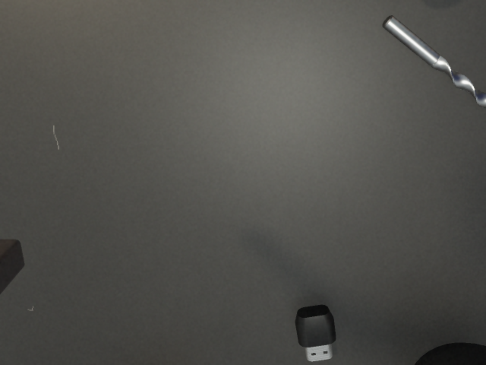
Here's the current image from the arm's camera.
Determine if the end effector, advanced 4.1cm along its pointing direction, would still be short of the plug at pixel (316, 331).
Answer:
Yep
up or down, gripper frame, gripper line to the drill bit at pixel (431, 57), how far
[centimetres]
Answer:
Shift 3.4cm up to line up.
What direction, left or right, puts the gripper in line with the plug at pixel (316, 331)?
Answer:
That's right.
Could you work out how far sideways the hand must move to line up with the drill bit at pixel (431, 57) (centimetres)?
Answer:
Estimate: 7.2cm right.
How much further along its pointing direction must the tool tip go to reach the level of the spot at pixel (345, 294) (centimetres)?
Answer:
Still 10.7cm.
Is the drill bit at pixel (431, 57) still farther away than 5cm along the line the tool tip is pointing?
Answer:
Yep
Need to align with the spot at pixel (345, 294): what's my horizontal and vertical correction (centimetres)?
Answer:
Correction is 5.0cm right and 8.7cm down.
